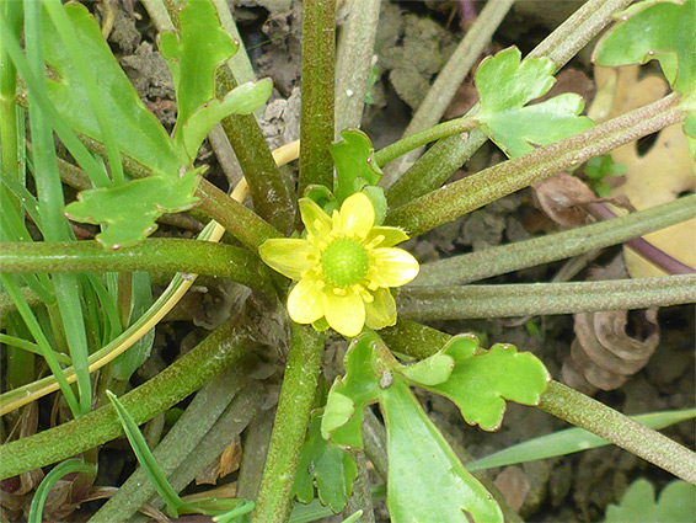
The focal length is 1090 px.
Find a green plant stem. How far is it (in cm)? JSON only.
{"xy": [531, 166], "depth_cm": 7.2}
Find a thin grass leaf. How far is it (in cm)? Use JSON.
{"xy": [146, 457], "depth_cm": 7.4}
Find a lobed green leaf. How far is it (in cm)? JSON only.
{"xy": [133, 207], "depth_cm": 6.7}
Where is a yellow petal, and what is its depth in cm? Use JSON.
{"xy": [289, 256], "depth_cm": 7.3}
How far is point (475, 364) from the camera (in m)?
0.071
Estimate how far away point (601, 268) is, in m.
0.108
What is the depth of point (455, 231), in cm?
10.9
